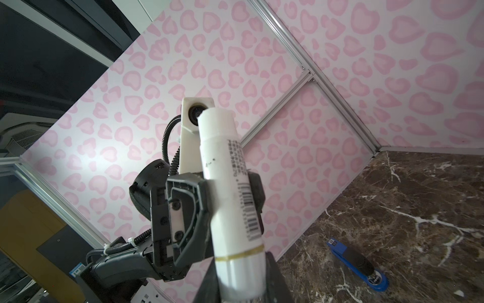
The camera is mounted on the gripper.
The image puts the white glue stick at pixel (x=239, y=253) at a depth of 2.8 in.
